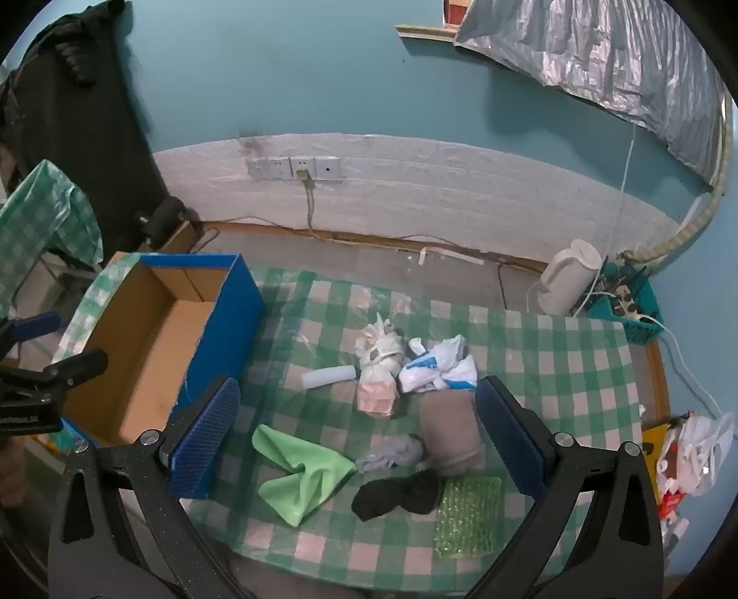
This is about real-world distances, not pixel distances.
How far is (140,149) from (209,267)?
3.168ft

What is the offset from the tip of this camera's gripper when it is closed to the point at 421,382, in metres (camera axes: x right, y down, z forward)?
(0.078, 0.065, 0.202)

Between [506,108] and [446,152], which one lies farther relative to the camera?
[446,152]

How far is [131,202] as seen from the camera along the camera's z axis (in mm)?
842

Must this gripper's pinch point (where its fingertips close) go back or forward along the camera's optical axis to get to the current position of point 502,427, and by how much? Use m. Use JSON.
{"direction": "back", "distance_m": 0.047}

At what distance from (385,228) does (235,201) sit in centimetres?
60.0

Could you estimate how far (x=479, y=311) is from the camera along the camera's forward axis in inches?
15.52

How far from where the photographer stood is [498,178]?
0.702m

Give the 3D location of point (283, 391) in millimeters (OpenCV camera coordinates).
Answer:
(-92, 116, 335)

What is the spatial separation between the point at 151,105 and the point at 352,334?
112.3 centimetres

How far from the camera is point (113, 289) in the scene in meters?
0.482

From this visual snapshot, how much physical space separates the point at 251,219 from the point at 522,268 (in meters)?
1.077

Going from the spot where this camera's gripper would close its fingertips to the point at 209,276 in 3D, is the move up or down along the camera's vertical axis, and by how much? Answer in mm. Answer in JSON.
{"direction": "up", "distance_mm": 70}

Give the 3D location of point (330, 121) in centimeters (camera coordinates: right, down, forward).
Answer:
(-7.6, -50.2, 69.4)

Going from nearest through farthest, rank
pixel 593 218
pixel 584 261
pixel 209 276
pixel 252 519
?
pixel 252 519 → pixel 209 276 → pixel 584 261 → pixel 593 218

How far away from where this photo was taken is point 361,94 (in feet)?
1.993

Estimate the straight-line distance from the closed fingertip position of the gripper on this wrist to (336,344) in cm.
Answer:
25.9

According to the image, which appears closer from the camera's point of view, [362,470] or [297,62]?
[362,470]

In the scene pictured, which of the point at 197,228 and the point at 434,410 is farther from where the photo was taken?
the point at 197,228

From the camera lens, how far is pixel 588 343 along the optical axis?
1.158ft

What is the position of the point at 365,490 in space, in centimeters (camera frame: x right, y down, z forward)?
(0.9, 21.1, 26.3)

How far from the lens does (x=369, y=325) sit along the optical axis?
1.234 ft

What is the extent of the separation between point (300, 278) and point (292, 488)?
0.309m

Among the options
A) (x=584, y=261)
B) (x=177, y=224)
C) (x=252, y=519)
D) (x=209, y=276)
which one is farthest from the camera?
(x=177, y=224)

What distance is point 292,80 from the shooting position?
60.0cm

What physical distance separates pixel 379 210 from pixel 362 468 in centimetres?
80.0

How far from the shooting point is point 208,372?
0.285 m
